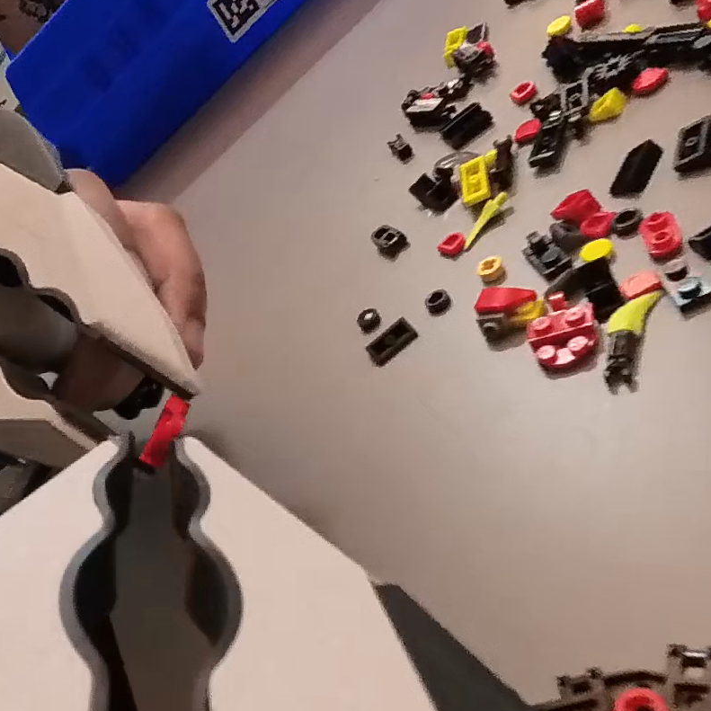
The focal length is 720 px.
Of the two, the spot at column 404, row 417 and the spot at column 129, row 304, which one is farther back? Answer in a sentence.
The spot at column 404, row 417 is farther.
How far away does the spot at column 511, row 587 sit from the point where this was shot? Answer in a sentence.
The depth is 188 millimeters.
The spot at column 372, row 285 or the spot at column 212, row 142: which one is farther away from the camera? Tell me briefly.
The spot at column 212, row 142, I'd say.
